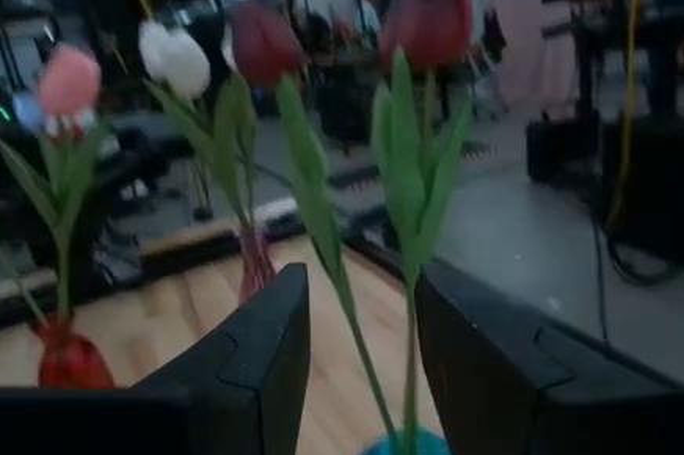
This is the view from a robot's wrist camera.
Query: How far are the fingers' ends from the pink tulip at pixel (71, 79)? No need to be exact. Write numbers in words.
Result: Thirty-one centimetres.
Query: How far are the fingers' ends from the pink vase at pixel (259, 259)? No need to be exact. Write numbers in words.
Result: Thirty-seven centimetres.
